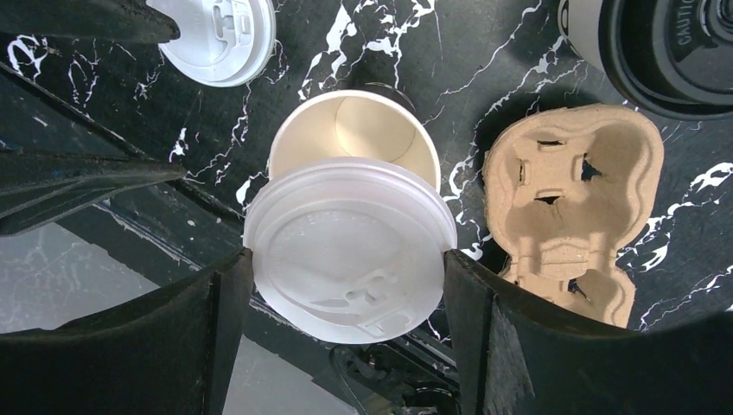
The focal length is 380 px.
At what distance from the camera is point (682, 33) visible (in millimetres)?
134

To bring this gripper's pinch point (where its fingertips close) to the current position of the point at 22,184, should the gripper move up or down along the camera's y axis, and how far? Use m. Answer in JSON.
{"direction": "up", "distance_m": 0.027}

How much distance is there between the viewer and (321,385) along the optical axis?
440mm

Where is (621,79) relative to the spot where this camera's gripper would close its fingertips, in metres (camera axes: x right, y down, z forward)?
(0.113, -0.072, 0.004)

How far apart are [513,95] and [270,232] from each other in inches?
8.19

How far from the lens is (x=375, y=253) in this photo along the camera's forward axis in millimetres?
145

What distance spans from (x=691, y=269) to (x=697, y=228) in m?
0.040

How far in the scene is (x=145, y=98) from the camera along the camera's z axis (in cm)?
30.0

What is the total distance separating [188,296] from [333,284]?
0.069 metres

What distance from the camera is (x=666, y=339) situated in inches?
1.65

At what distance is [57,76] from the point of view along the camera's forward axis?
301 millimetres

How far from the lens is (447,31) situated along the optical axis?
0.823 ft

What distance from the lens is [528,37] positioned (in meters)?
0.246

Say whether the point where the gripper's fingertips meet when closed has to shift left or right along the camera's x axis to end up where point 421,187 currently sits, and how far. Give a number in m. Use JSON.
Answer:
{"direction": "right", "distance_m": 0.028}

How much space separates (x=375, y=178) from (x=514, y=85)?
0.179 metres

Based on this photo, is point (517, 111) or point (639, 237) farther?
point (639, 237)

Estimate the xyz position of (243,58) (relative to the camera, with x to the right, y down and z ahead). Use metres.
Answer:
(-0.085, -0.105, 0.256)

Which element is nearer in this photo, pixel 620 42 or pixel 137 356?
pixel 137 356

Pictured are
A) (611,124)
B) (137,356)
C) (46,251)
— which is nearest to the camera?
(137,356)

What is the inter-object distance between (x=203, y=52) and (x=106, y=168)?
0.498ft

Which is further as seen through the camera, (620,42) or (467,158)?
(467,158)

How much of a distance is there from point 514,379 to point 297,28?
0.259 m

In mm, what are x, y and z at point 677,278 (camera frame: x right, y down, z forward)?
(264, 57, 316)

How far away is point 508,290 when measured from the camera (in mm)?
98

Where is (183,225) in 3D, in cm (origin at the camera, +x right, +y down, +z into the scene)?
(-17.6, 1.3, 35.7)

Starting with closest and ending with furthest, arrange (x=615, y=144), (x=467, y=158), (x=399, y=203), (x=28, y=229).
(x=399, y=203) → (x=28, y=229) → (x=615, y=144) → (x=467, y=158)

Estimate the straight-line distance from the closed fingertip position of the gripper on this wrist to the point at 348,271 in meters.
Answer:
0.006
